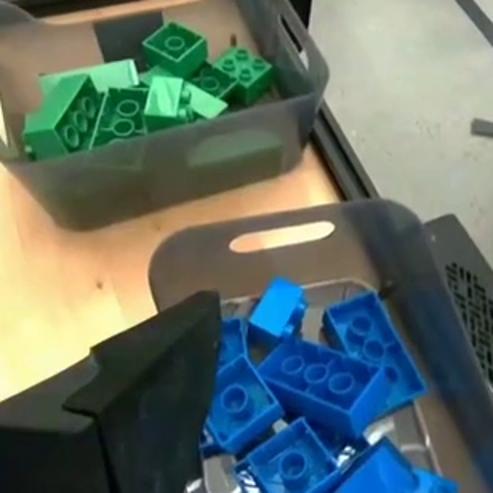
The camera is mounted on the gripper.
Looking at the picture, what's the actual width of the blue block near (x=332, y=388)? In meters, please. 0.038 m.
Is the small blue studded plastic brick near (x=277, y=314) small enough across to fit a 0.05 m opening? Yes.
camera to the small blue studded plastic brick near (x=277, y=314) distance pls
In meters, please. 0.284 m.
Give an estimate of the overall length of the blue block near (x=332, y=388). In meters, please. 0.068 m.
